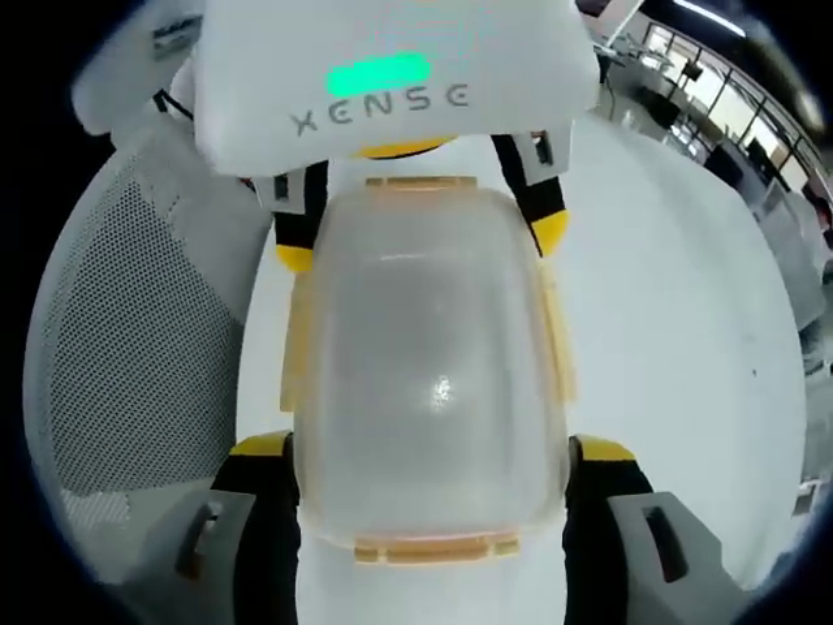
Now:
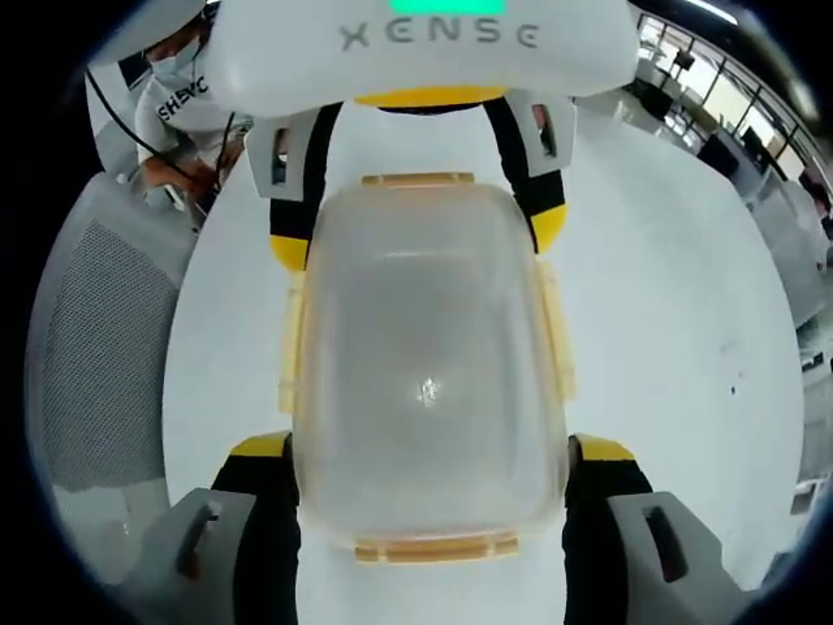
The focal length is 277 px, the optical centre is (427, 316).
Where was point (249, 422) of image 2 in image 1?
hidden
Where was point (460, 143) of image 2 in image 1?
hidden
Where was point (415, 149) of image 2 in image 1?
hidden
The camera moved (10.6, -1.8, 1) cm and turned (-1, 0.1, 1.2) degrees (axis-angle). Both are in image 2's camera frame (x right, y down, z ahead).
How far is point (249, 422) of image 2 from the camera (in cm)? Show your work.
Match in image 1: hidden, so can't triangulate
Depth ≈ 15.5 cm
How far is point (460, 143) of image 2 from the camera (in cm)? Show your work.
Match in image 1: hidden, so can't triangulate
Depth ≈ 26.0 cm
